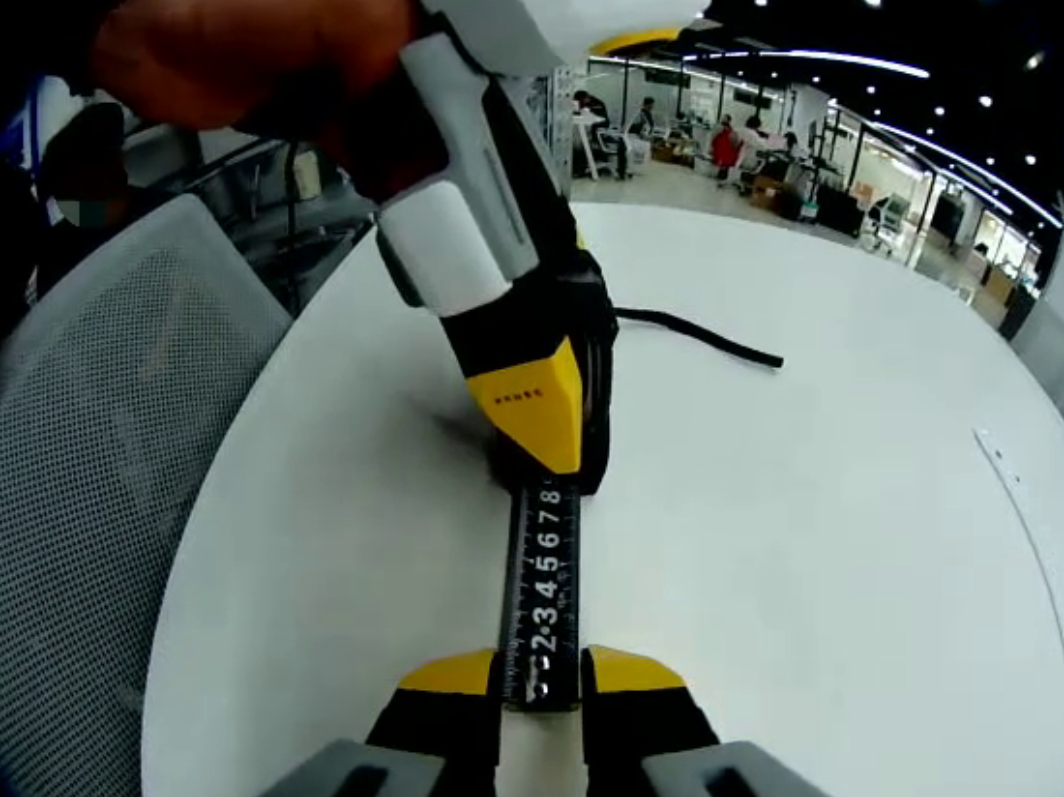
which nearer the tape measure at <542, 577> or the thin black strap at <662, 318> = tape measure
